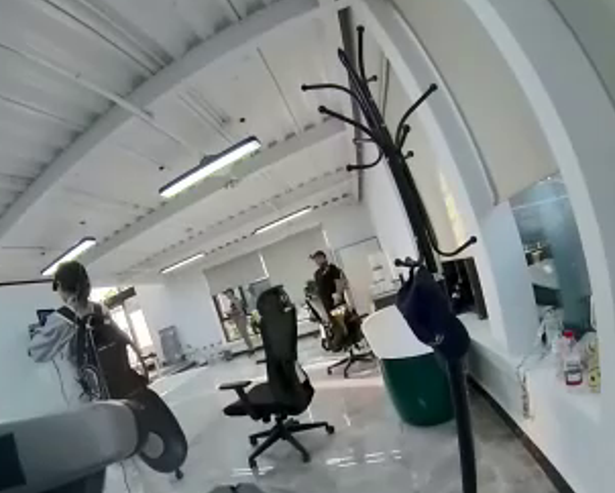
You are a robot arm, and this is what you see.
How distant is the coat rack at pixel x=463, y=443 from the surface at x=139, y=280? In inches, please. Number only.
187.3
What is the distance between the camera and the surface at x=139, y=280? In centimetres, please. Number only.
439.3
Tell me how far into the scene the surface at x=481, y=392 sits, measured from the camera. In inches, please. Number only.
76.8
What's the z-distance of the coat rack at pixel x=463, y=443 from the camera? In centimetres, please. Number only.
83.8
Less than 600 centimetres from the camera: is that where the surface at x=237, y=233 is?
Yep
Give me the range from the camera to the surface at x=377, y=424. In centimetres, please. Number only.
197.2
